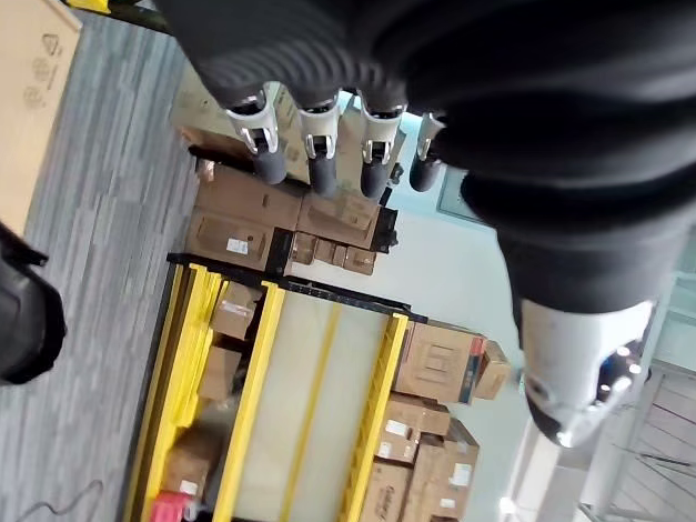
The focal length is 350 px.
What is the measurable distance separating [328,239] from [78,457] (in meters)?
1.536

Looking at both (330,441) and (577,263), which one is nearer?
(577,263)

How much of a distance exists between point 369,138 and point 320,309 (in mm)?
2118

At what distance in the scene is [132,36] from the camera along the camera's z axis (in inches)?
47.55

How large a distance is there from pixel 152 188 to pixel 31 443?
1.047m

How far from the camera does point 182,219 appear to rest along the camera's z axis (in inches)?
72.75

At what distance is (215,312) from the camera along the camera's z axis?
72.50 inches

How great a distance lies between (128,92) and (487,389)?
7.328 feet

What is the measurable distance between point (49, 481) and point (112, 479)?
0.587 metres

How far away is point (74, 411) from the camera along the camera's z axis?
1396mm

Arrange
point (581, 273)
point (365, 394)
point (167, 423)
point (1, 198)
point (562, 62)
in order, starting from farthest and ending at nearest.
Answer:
point (365, 394) > point (167, 423) > point (1, 198) > point (581, 273) > point (562, 62)

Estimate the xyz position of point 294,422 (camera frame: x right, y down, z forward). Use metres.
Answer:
(-0.365, 1.113, 2.317)

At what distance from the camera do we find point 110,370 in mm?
1571

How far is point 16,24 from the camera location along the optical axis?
33.9 cm

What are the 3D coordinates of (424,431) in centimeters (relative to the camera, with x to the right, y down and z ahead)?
(49.0, 109.2, 212.8)

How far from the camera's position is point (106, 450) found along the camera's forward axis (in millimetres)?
1688

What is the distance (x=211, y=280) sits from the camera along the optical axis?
1.842 m

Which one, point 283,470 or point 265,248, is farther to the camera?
point 283,470

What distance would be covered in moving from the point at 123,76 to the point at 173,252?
2.885 ft

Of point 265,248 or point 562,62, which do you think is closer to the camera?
point 562,62

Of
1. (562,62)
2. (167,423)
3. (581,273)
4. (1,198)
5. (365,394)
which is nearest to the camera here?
(562,62)

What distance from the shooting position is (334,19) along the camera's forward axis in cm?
11.3

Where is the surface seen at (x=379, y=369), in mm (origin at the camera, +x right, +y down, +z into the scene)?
(202, 705, 2181)
